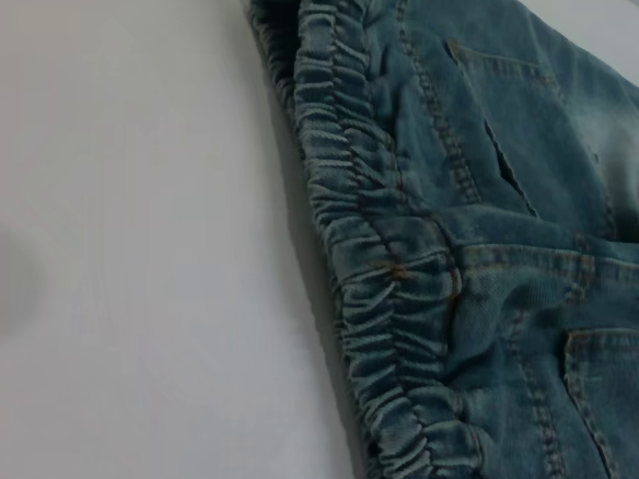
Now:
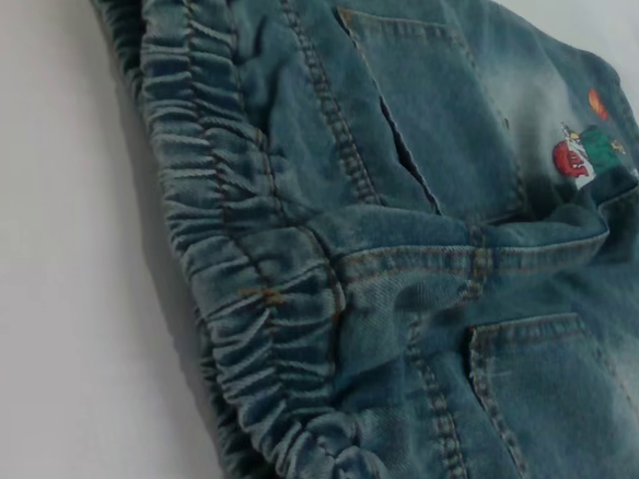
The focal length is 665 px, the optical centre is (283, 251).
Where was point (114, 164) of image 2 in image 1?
[266, 155]
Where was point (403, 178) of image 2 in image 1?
[506, 191]
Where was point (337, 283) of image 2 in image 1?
[456, 269]
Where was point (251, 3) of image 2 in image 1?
[379, 31]
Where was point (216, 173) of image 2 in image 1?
[352, 165]
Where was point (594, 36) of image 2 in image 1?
out of view
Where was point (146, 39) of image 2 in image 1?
[300, 52]
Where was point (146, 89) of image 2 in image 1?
[297, 93]
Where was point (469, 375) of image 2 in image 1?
[564, 377]
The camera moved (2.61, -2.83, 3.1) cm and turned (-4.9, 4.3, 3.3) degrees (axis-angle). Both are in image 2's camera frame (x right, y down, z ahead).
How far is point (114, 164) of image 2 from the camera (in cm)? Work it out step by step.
Match in image 1: (266, 155)
Lens distortion: small
Without the rotation = (266, 155) rotated by (4.9, -4.3, -3.3) degrees = (208, 98)
Disparity in x = 208 - 114 = 94 px
Pixels from centre = 208 - 283 = -75 px
Depth = (focal length × move right - pixels from centre × move ahead) / disparity = (665 × 2.61 - (-75) × 3.1) / 94 = (1735.65 - (-232.5)) / 94 = 1968.15 / 94 = 20.9 cm
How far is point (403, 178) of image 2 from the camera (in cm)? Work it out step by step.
Match in image 1: (506, 191)
Lens distortion: small
Without the rotation = (506, 191) rotated by (4.9, -4.3, -3.3) degrees = (449, 124)
Disparity in y = 124 - 178 = -54 px
Pixels from centre = 124 - 251 = -127 px
Depth = (focal length × move down - pixels from centre × move ahead) / disparity = (665 × (-2.83) - (-127) × 3.1) / (-54) = (-1881.95 - (-393.7)) / (-54) = -1488.25 / (-54) = 27.6 cm
